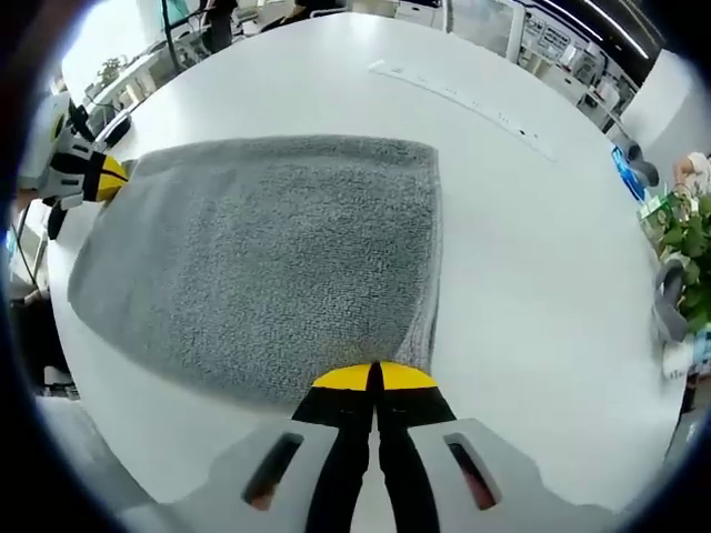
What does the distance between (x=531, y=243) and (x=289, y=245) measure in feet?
0.625

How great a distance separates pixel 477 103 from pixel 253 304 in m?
0.353

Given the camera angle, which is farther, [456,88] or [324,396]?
[456,88]

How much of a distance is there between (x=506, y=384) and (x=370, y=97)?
0.301 metres

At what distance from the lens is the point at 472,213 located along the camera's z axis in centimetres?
17.0

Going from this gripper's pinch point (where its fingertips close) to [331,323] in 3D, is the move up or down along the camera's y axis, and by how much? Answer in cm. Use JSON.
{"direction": "up", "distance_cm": 2.2}

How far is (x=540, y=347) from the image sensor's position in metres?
0.135

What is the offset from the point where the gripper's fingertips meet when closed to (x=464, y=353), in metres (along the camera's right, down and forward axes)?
(0.049, 0.003, 0.002)

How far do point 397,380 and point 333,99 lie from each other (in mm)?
264

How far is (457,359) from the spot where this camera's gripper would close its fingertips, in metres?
0.044

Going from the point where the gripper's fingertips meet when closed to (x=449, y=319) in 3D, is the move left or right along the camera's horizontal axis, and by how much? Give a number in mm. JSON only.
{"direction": "right", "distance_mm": 39}

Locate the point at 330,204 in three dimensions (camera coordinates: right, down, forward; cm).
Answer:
(-2.4, -3.4, 14.4)

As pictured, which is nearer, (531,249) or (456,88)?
(531,249)

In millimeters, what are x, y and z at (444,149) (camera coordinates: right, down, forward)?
(72, -104, 197)

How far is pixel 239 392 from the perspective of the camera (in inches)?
4.00

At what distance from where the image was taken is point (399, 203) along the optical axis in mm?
146

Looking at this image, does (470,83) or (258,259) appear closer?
(258,259)

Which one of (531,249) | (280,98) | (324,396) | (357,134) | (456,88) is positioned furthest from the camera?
(456,88)

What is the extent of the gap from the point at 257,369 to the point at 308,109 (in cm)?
23.6

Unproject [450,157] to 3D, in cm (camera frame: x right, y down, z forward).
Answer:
(7.6, -9.4, 19.3)

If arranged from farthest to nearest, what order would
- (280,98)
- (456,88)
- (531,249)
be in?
1. (456,88)
2. (280,98)
3. (531,249)

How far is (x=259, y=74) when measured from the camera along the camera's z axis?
0.240 meters

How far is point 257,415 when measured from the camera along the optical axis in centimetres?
10.0

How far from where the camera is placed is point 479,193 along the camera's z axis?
0.590 ft

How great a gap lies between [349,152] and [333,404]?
0.158 metres

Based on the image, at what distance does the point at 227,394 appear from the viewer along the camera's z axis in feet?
0.330

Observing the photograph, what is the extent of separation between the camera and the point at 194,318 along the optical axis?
11.4 cm
